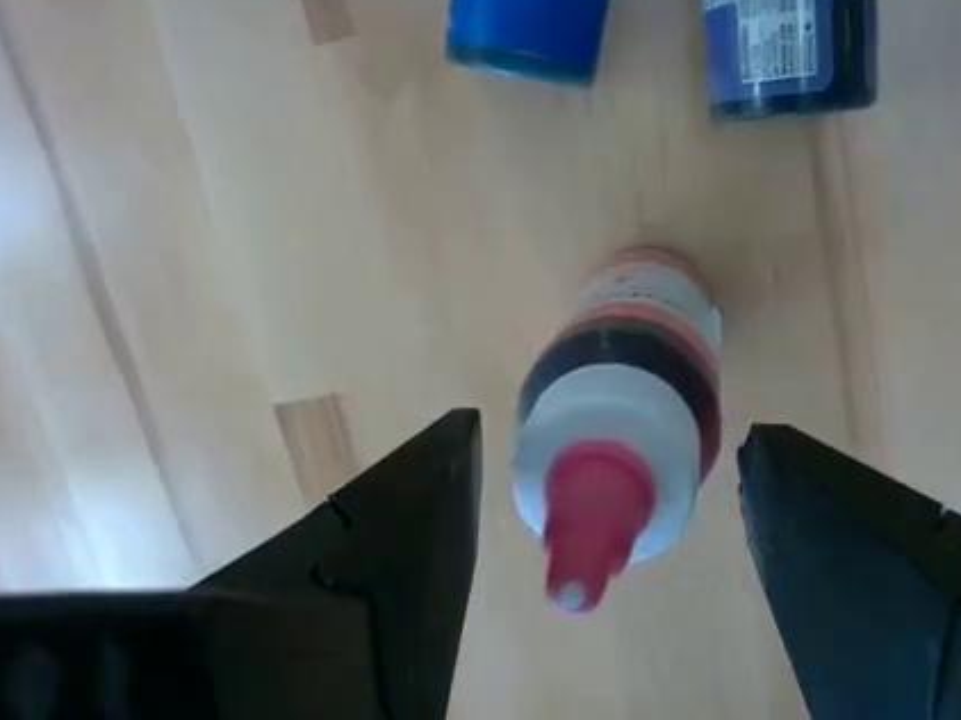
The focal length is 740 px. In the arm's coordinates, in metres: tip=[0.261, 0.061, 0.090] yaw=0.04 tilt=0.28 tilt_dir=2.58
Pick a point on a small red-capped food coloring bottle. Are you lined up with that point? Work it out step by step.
Small red-capped food coloring bottle: at (615, 413)
Where the gripper would land: (616, 447)
Error right in the picture ≈ 0.001 m
Error up in the picture ≈ 0.009 m
Picture right, in the arm's axes = (cos(yaw), sin(yaw)) = (cos(0.04), sin(0.04)) = (0.999, 0.040)
Picture up, in the arm's axes = (-sin(yaw), cos(yaw)) = (-0.040, 0.999)
Move = error right × picture right + error up × picture up = 0.001 × (0.999, 0.040) + 0.009 × (-0.040, 0.999) = (0.001, 0.009) m
Target = tip + move = (0.261, 0.061) + (0.001, 0.009) = (0.262, 0.070) m
Distance to move = √(0.001² + 0.009²) = 0.009 m
Lined up (within 0.02 m)? 0.009 < 0.02, so yes
